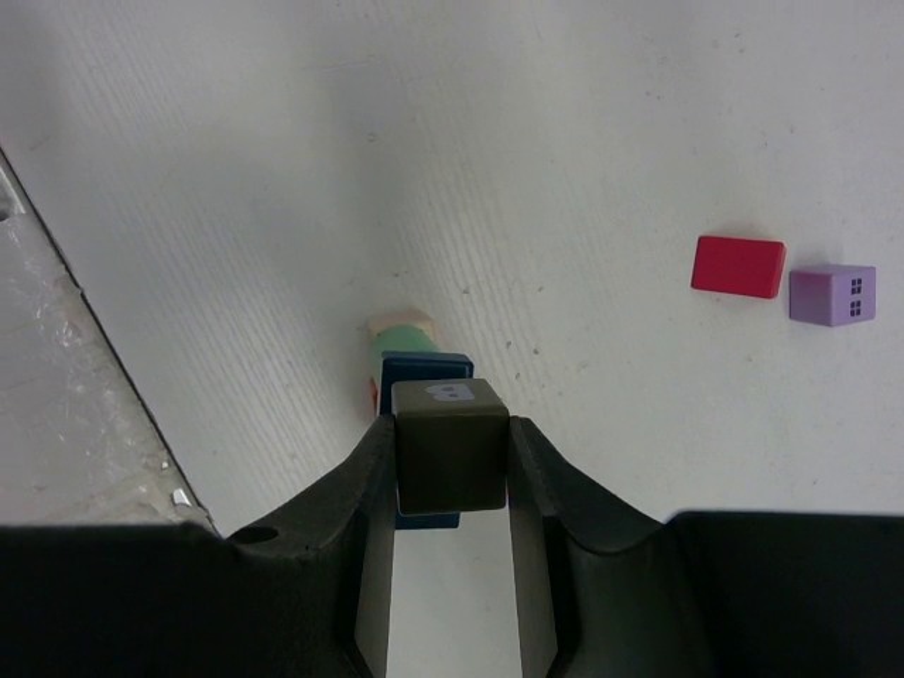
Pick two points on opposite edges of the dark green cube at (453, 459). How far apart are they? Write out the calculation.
Physical span ~ 3.6 cm
Edge pixels: (449, 380), (456, 511)
Span in pixels = sqrt((456 - 449)**2 + (511 - 380)**2) = 131 px
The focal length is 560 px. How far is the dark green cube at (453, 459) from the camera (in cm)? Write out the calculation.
Depth = focal length * physical span / span in pixels = 560 * 3.6 / 131 = 15.4 cm
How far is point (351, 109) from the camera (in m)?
0.25
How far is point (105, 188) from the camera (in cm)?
23.7
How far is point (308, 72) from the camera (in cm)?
24.5
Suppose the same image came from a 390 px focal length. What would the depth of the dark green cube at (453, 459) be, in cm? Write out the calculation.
Depth = focal length * physical span / span in pixels = 390 * 3.6 / 131 = 10.7 cm
